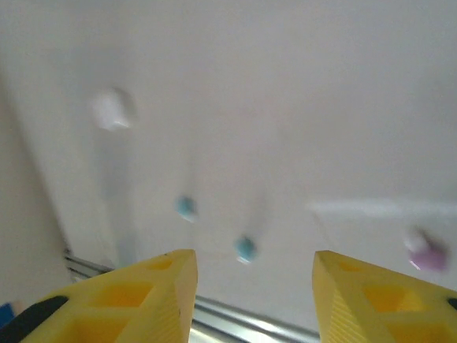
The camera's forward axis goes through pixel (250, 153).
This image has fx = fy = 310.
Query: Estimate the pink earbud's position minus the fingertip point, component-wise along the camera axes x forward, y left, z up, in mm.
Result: [110, -116, -34]
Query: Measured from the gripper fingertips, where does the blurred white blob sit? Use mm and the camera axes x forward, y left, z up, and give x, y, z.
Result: [274, 167, 85]
